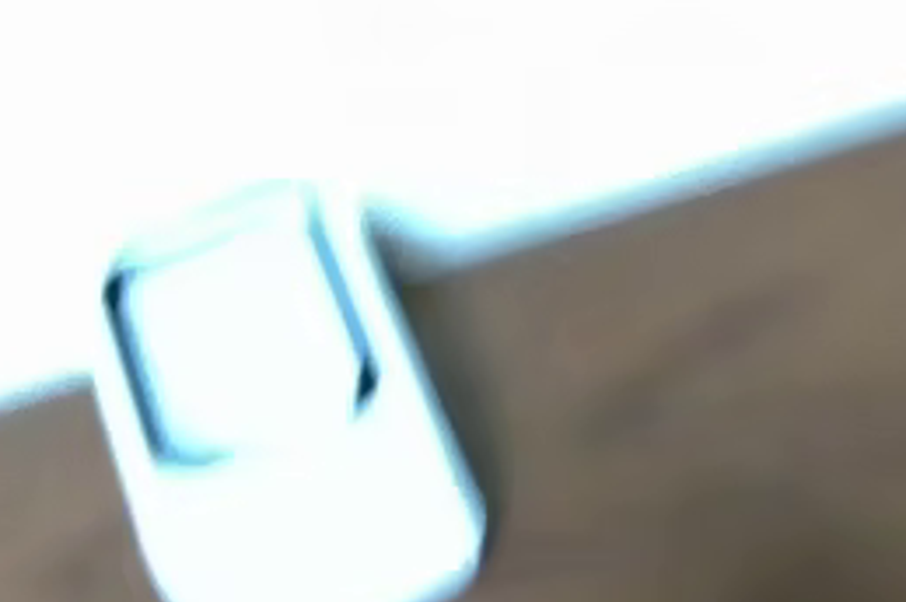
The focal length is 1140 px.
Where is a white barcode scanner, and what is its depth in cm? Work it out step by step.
Location: (295, 474)
Edges: (127, 491), (422, 364)
Apparent span = √((422 - 127)² + (491 - 364)²) = 321 px
True span ≈ 9.2 cm
Distance = focal length · true span / apparent span = 1140 · 9.2 / 321 = 32.7 cm
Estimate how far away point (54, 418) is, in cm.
45.3
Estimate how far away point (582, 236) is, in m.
0.453
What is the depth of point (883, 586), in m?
0.337
